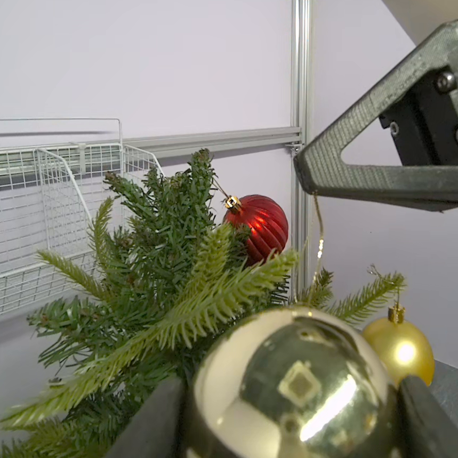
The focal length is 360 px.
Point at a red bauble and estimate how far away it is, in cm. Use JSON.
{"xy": [253, 211], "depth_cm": 29.3}
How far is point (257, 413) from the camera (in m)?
0.070
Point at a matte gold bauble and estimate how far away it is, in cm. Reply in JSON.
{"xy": [399, 342], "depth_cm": 26.3}
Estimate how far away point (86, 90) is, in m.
0.490
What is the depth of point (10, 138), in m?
0.430
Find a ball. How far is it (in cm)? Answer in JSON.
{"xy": [289, 435], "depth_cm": 6.7}
